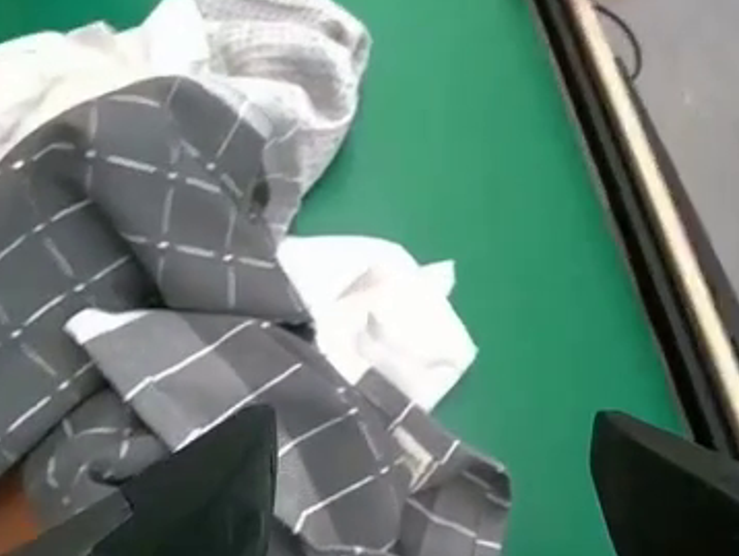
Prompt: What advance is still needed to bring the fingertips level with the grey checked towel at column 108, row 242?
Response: 19.4 centimetres.

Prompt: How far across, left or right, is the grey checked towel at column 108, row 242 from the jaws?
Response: Left 13.2 centimetres.

